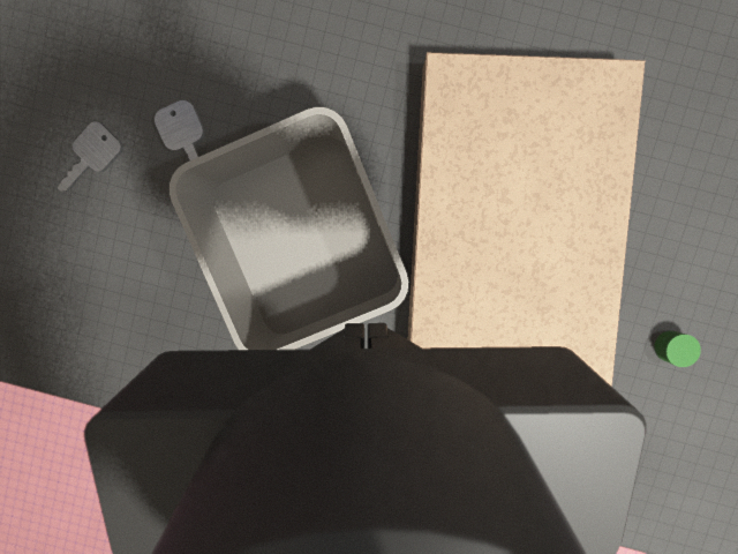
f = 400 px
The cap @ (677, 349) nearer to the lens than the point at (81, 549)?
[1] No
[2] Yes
[2] Yes
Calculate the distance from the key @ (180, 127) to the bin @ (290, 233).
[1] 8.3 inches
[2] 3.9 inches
[2] 3.9 inches
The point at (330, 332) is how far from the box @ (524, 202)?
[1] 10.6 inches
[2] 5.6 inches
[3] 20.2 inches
[2] 5.6 inches
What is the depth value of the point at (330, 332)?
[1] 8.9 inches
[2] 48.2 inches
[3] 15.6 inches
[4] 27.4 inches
[1] 8.9 inches
